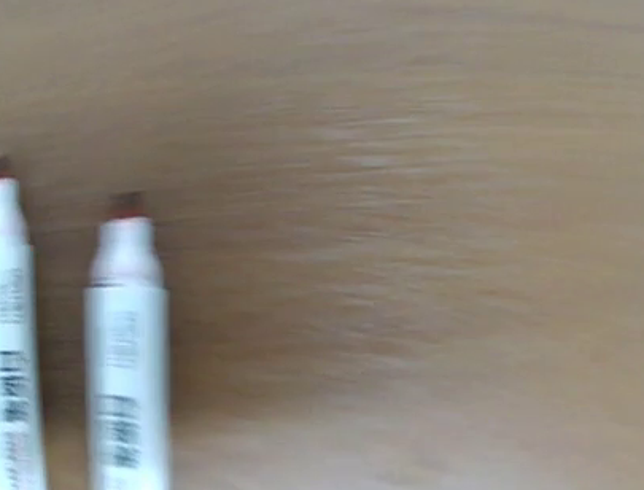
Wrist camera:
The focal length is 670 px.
Query: Is pixel (166, 118) less than 40 cm out from the lens? Answer yes or no.
Result: Yes.
Query: How far away from the viewer does pixel (228, 452) sit? Tell me briefly.
Result: Around 17.2 cm.
Query: Work out how far pixel (34, 70) is from the camera's viewpoint. Tell me briefly.
Result: Close to 17.9 cm.
Query: How far is pixel (37, 123) from me, looking through this camera? Answer in a sentence.
Result: Its depth is about 17.7 cm.
